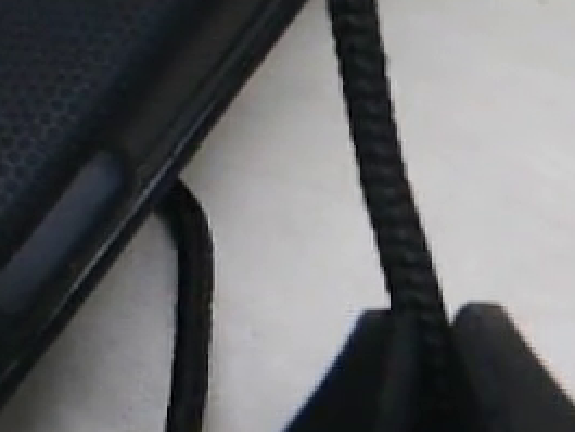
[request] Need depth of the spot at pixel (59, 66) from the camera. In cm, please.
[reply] 14.5 cm
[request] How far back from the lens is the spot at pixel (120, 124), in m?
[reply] 0.148 m
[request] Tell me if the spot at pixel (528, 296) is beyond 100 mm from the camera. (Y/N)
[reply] Y
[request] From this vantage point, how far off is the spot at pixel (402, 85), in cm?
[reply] 21.3 cm
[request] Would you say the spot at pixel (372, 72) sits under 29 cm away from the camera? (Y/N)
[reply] Y
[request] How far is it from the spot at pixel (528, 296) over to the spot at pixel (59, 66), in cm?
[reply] 10.3 cm
